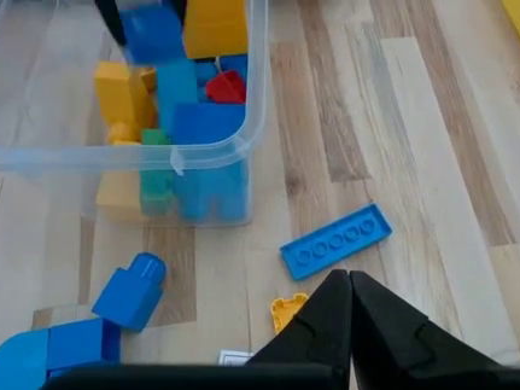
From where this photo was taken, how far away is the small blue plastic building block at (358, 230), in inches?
about 13.7 in
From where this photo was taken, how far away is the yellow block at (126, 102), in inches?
about 13.7 in
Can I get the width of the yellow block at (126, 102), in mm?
about 42 mm
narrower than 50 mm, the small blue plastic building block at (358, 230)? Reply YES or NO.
YES
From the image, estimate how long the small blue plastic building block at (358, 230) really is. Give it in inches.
about 3.8 in
